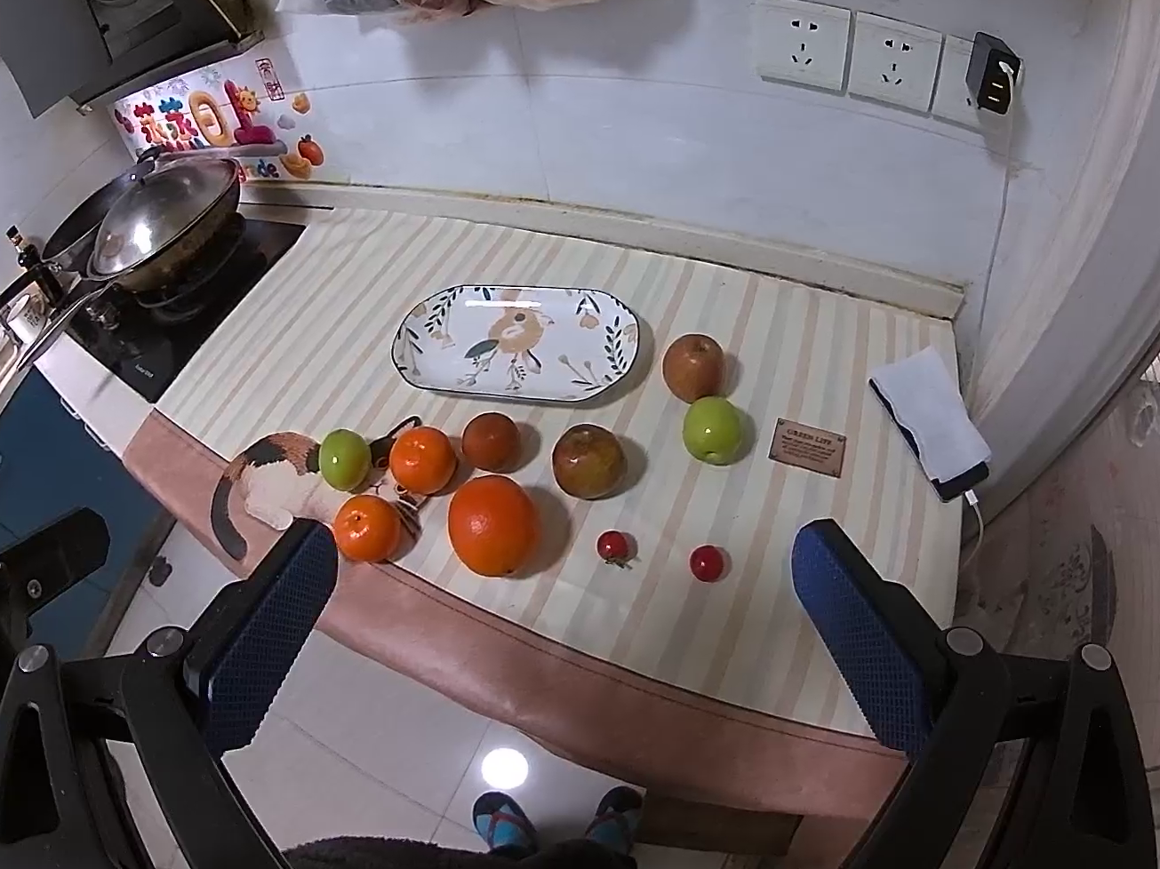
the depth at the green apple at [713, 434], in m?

0.471 meters

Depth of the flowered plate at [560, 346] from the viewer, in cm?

60.5 centimeters

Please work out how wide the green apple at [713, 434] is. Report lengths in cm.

5.5 centimeters

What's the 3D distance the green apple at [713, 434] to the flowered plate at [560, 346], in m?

0.208 meters

